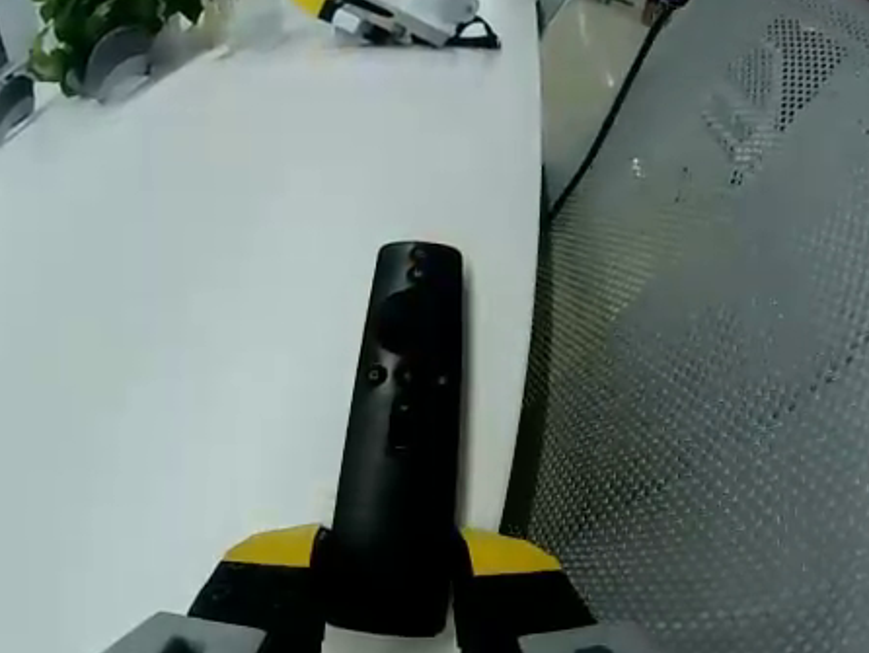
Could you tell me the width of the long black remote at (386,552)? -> About 3 centimetres
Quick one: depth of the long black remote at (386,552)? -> About 10 centimetres
